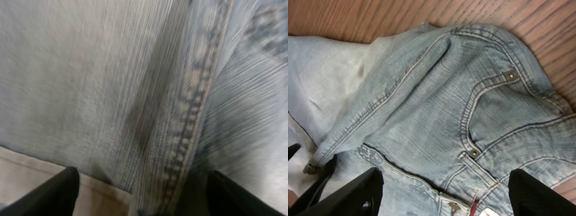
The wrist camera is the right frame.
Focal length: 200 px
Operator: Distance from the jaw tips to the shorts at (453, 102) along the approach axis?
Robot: Roughly 11.1 cm
